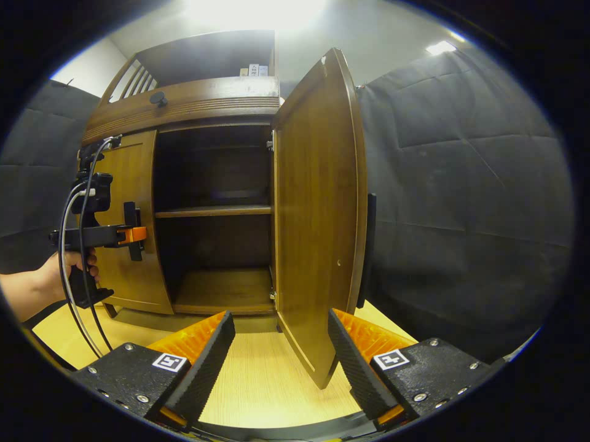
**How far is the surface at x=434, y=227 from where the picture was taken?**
63.3 cm

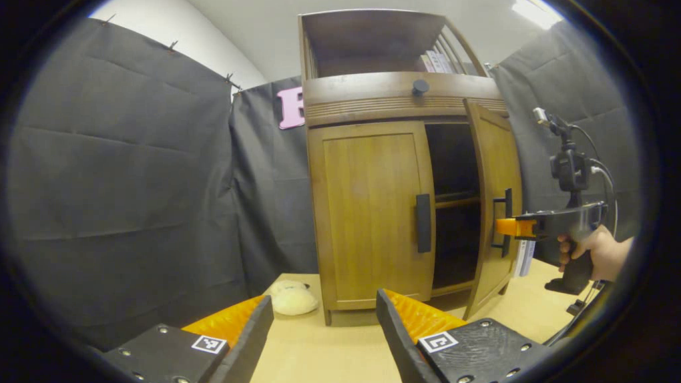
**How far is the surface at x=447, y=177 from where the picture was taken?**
84.3 cm

